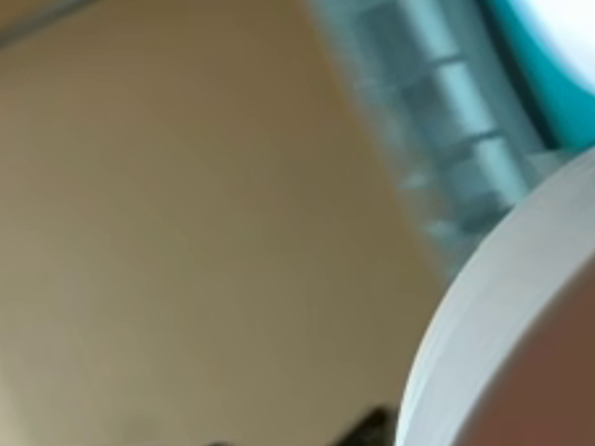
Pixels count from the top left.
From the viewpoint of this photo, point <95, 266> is 1.131 m away.
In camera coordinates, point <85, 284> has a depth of 1.137 m.
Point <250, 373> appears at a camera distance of 1.102 m.
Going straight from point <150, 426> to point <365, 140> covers 0.467 m.
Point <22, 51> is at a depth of 1.115 m.
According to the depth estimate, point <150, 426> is 1.136 m from the camera.
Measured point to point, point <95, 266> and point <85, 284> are 0.029 m apart.
